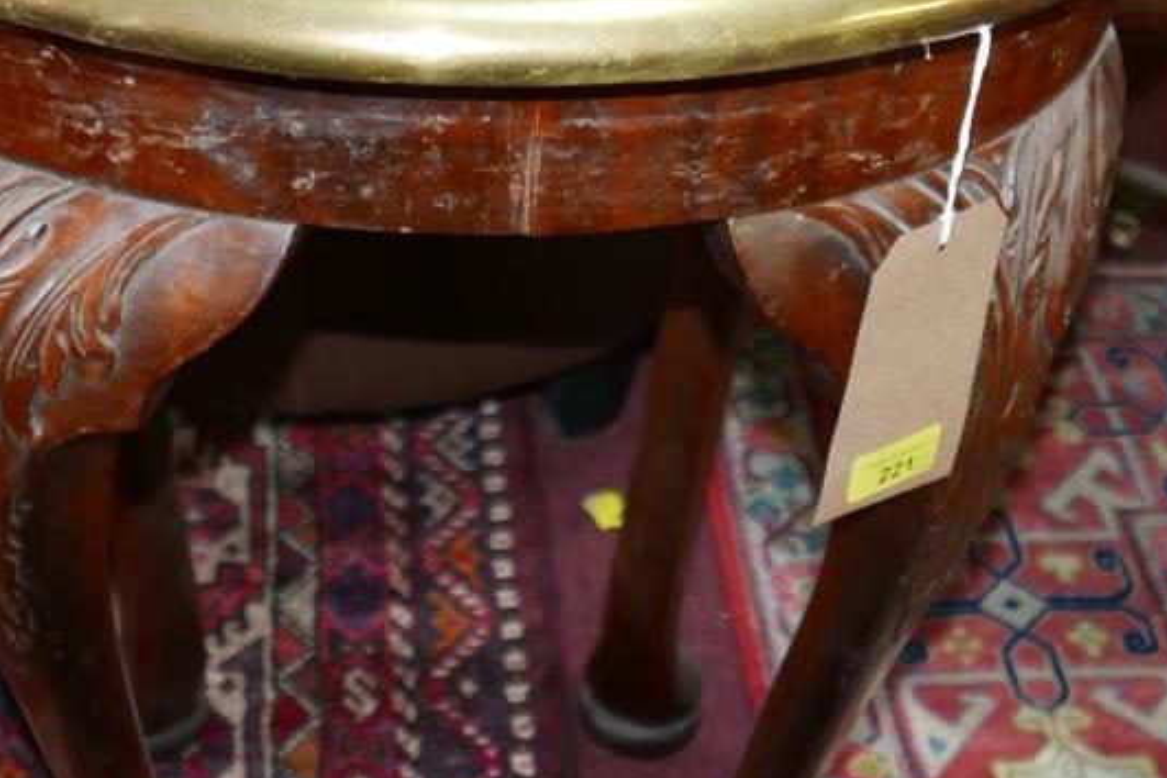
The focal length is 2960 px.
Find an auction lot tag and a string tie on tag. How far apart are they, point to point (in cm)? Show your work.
Auction lot tag: at (915, 361), depth: about 104.0 cm
String tie on tag: at (963, 135), depth: about 100.7 cm
Gap in the image plane: about 7.8 cm
Depth gap = 104.0 - 100.7 = 3.3 cm
Straight-line distance = sqrt(gap in the image plane^2 + depth gap^2) = sqrt(7.8^2 + 3.3^2) = 8.5 cm
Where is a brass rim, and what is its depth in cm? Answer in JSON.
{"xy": [447, 3], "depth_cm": 90.6}
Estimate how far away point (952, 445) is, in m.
1.07
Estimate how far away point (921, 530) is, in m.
1.11
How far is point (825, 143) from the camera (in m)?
0.99
